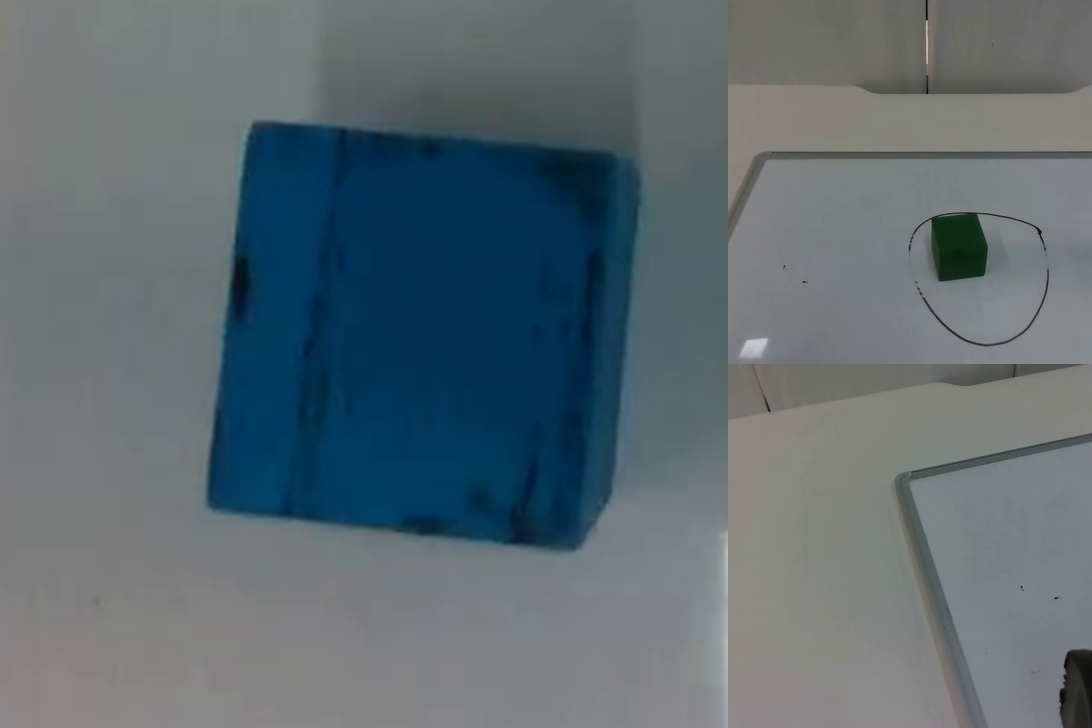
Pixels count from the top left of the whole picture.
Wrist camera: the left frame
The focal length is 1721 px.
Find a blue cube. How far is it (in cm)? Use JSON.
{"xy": [421, 329], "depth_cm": 21.8}
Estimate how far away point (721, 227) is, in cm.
26.7
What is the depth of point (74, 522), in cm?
27.8
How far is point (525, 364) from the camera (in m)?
0.216
